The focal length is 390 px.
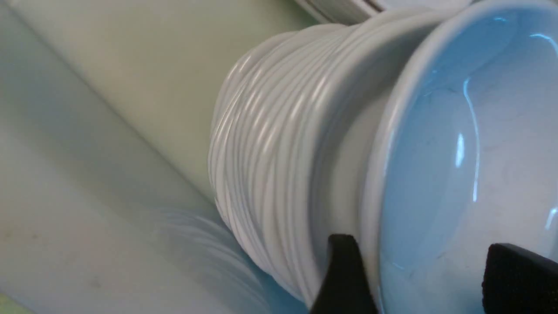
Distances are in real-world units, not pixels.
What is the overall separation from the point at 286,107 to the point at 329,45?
31mm

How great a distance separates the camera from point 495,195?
171 mm

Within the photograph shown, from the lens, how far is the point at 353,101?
0.140 meters

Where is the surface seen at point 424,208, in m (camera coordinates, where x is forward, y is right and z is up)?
(0.163, 0.059, -0.019)

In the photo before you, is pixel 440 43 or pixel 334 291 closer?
pixel 334 291

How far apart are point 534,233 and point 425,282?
5.3cm

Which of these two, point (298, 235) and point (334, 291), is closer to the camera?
point (334, 291)

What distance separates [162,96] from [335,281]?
6.28 inches

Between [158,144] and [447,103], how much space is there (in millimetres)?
146

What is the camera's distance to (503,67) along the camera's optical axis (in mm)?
154

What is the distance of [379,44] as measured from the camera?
133 millimetres

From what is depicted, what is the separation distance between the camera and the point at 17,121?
17.5 centimetres

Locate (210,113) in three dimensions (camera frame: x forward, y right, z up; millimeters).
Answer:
(224, -40, 28)

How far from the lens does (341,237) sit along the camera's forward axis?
0.358 feet

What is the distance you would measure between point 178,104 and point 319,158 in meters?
0.110

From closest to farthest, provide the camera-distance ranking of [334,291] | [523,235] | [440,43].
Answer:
[334,291] < [440,43] < [523,235]

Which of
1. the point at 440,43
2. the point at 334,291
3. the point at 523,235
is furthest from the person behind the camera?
the point at 523,235

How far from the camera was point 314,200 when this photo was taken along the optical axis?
13.9 centimetres

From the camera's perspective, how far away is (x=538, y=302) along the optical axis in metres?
0.096

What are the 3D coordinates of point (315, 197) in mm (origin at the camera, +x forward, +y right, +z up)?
(139, 12, -13)

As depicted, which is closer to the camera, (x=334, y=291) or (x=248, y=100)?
(x=334, y=291)

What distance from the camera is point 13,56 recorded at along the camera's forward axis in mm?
178
